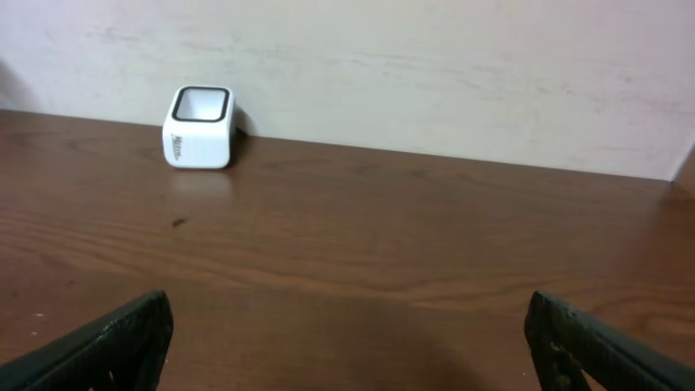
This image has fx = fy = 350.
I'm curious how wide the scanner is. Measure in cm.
9.2
